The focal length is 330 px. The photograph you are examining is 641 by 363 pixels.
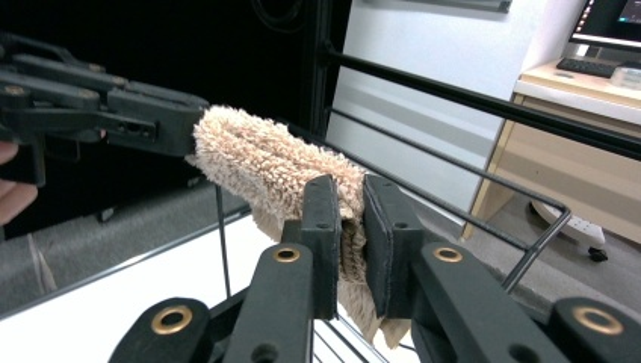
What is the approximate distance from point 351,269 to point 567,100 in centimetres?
121.3

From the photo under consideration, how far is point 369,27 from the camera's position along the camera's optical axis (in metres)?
1.45

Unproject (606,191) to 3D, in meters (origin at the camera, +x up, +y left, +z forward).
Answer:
(-0.032, -0.928, 1.053)

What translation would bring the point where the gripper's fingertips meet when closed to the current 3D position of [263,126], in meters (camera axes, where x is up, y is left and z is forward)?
(0.033, 0.036, 0.048)

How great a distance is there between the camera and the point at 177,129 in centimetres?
15.4

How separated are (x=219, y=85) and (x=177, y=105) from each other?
1266 mm

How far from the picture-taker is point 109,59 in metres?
1.03

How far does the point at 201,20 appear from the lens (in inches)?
45.78

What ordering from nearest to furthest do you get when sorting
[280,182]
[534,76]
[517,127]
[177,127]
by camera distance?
[280,182]
[177,127]
[534,76]
[517,127]

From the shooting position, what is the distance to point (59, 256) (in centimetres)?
127.4

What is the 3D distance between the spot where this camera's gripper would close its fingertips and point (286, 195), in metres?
0.03

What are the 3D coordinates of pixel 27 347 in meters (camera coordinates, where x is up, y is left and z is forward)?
(-0.179, 0.314, 0.353)

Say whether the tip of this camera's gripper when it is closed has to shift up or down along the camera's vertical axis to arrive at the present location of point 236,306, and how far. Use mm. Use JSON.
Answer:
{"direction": "down", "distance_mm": 17}

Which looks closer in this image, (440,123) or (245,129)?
(245,129)

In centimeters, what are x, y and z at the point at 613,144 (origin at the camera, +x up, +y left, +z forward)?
(8.3, -66.1, 73.5)

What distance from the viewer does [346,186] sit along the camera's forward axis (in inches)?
4.40

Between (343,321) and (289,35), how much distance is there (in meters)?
1.29

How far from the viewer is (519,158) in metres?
1.22

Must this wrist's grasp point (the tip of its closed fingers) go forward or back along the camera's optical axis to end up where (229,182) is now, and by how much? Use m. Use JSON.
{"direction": "forward", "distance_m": 0.041}

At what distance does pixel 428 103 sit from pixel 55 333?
135.7 centimetres

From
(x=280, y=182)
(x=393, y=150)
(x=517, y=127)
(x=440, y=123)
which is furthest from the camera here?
(x=393, y=150)

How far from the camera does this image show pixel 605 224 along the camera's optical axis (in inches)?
42.61

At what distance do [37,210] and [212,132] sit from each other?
150.4 cm

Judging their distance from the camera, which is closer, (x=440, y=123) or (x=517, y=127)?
(x=517, y=127)

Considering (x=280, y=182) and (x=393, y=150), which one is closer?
(x=280, y=182)

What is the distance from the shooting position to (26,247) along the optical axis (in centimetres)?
129.6

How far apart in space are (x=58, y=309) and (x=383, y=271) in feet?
1.55
